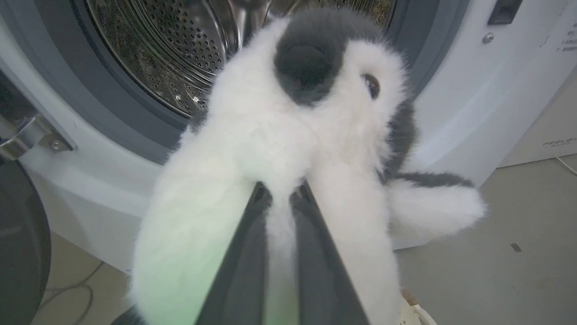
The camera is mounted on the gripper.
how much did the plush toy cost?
can't tell its price from the photo.

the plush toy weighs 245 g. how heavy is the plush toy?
245 g

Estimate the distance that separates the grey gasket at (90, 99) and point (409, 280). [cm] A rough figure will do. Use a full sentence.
In the real scene, the grey gasket at (90, 99) and point (409, 280) are separated by 60cm, point to point.

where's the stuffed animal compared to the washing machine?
it's right in front of the machine's open door.

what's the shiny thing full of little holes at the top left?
a metal washer drum

